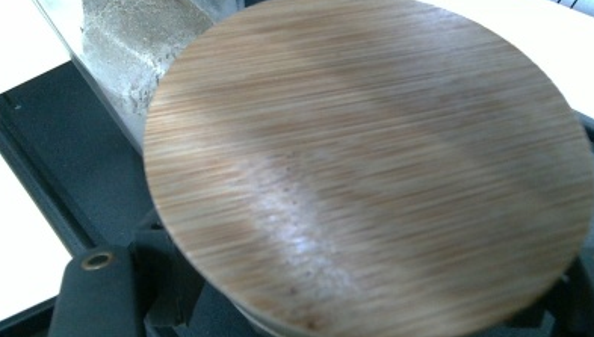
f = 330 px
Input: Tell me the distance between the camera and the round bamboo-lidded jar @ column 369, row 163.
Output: 4.3cm.
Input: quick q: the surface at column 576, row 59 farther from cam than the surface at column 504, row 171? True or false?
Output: True.
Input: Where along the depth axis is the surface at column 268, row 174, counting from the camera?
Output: 4.2cm.
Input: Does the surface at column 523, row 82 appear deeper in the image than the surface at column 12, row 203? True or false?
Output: False.
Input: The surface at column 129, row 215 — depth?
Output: 12.8cm.
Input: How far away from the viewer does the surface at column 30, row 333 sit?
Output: 11.3cm.
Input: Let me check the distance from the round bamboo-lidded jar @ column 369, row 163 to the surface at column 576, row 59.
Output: 24.9cm.
